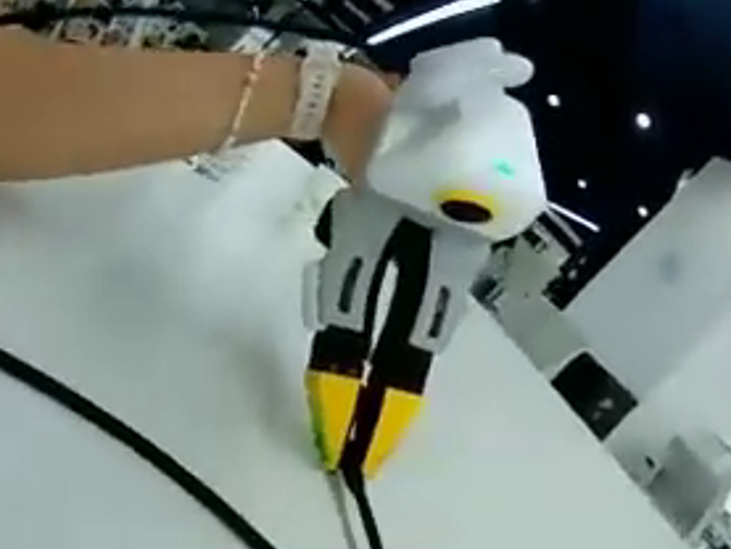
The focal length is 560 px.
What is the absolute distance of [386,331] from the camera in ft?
0.930

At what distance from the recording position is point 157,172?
50.7 cm

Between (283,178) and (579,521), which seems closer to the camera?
(579,521)

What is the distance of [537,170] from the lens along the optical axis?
0.738 ft

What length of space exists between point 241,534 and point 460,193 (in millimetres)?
154

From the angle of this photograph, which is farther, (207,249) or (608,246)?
(608,246)

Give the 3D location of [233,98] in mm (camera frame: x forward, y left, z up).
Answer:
(273, 70, 92)

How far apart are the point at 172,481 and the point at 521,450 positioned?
463mm

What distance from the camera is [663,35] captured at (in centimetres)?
309.3

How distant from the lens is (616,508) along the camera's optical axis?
0.632 m

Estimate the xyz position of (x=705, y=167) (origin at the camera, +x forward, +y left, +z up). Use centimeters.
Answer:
(323.8, -219.7, 86.2)

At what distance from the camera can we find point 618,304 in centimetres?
312.4

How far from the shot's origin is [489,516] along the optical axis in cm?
34.3

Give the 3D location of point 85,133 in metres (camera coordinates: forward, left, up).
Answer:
(0.242, 0.137, 0.076)

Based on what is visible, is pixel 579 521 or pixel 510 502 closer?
pixel 510 502

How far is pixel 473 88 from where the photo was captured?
0.721ft

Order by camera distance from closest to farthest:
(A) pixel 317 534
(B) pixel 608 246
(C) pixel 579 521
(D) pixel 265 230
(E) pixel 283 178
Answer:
(A) pixel 317 534, (C) pixel 579 521, (D) pixel 265 230, (E) pixel 283 178, (B) pixel 608 246

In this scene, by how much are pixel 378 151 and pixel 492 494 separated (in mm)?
273

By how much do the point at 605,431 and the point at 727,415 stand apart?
908mm

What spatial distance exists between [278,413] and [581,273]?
3697mm

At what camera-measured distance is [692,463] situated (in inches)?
82.24

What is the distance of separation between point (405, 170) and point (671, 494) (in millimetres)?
2576

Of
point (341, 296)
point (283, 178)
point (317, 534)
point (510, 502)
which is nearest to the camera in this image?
point (317, 534)
